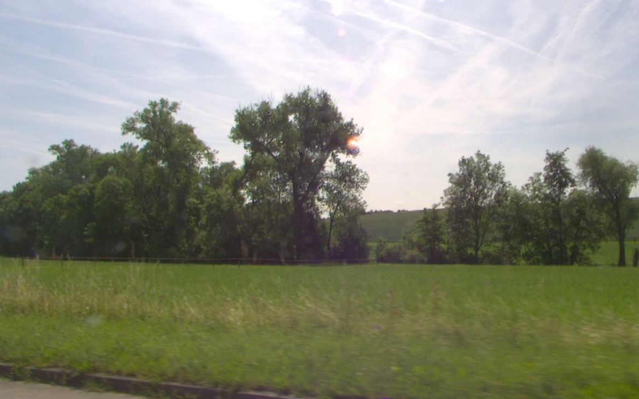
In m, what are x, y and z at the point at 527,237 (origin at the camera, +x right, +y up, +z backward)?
(28.28, -4.92, -70.29)

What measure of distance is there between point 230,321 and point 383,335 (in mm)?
2461

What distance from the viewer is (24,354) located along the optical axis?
6602mm

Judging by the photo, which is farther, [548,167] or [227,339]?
[548,167]

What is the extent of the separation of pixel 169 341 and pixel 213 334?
2.23 feet

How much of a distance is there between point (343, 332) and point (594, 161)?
68.1 m

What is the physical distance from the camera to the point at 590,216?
69.3 meters

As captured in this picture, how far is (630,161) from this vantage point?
6539 centimetres

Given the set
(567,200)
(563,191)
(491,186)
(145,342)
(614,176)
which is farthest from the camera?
(491,186)

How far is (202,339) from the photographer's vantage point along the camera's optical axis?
688 centimetres

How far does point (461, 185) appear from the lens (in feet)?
253

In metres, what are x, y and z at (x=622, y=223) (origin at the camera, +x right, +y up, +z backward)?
(39.22, -2.98, -66.15)

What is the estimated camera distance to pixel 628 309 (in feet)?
52.9

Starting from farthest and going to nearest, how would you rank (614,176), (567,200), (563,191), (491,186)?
(491,186)
(563,191)
(567,200)
(614,176)

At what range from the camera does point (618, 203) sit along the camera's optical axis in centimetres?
6568

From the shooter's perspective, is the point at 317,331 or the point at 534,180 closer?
the point at 317,331

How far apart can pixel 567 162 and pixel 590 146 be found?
5507 mm

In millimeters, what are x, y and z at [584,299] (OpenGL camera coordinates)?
(10468, -3776, -20081)

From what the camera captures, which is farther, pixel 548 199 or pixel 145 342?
pixel 548 199

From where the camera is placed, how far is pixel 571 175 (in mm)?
69634

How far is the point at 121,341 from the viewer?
6724 mm

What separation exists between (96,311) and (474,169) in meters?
73.5

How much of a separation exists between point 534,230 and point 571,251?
5.59m
